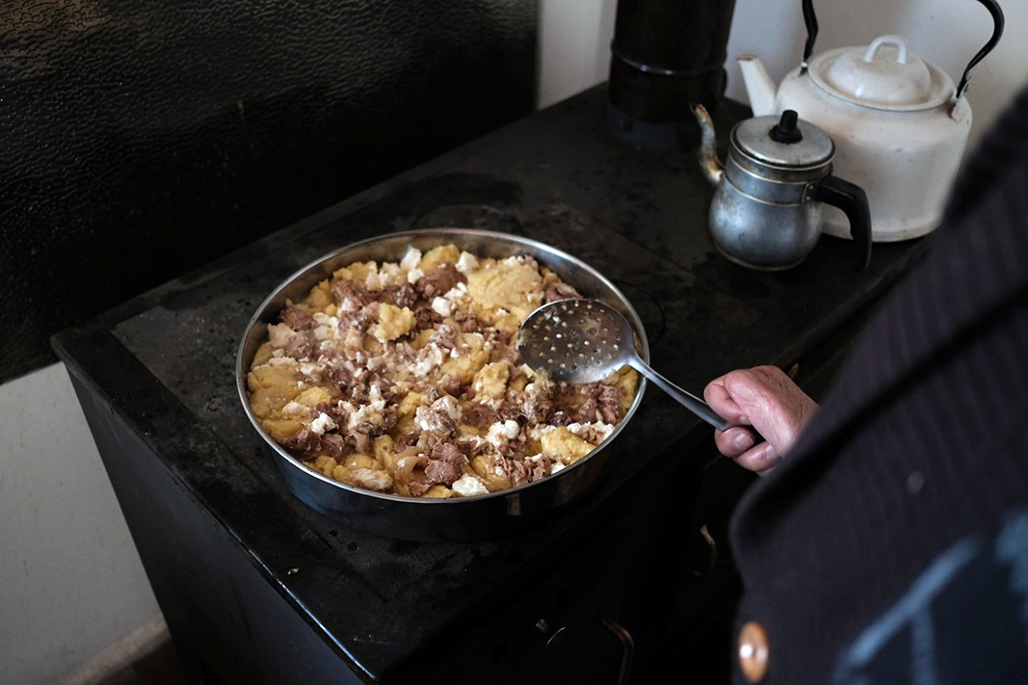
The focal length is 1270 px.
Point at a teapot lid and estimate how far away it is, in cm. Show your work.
Location: (881, 76)
Edges: (809, 65), (952, 88)
Size in pixels = sqrt((952 - 809)**2 + (88 - 65)**2) = 145 px
Real size ~ 14.7 cm
Depth = focal length * real size / size in pixels = 1270 * 14.7 / 145 = 128.8 cm
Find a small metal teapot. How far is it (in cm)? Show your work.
Location: (777, 192)
Edges: (695, 113), (865, 265)
Size in pixels = sqrt((865 - 695)**2 + (265 - 113)**2) = 228 px
Real size ~ 22.3 cm
Depth = focal length * real size / size in pixels = 1270 * 22.3 / 228 = 124.2 cm
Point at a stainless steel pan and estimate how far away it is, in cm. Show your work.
Location: (433, 509)
Edges: (337, 518), (568, 256)
Size in pixels = sqrt((568 - 337)**2 + (518 - 256)**2) = 349 px
Real size ~ 27.5 cm
Depth = focal length * real size / size in pixels = 1270 * 27.5 / 349 = 100.1 cm
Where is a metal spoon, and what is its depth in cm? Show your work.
Location: (593, 349)
Edges: (525, 320), (729, 425)
Size in pixels = sqrt((729 - 525)**2 + (425 - 320)**2) = 229 px
Real size ~ 20.0 cm
Depth = focal length * real size / size in pixels = 1270 * 20.0 / 229 = 110.9 cm
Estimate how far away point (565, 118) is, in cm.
154.7
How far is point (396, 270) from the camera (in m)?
1.205
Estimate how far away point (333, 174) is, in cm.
145.5
